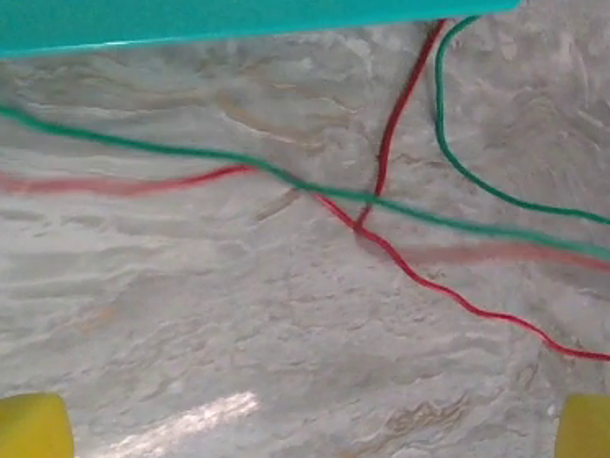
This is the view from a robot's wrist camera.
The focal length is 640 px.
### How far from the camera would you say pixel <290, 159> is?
25.2 cm

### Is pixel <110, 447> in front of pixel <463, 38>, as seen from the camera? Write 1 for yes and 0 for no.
1

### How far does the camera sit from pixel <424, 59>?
28.3 cm

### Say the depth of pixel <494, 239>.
31.9 cm

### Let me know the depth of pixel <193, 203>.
23.3 cm

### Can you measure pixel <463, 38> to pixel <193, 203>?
15.4 cm

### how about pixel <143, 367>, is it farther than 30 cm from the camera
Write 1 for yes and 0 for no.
0

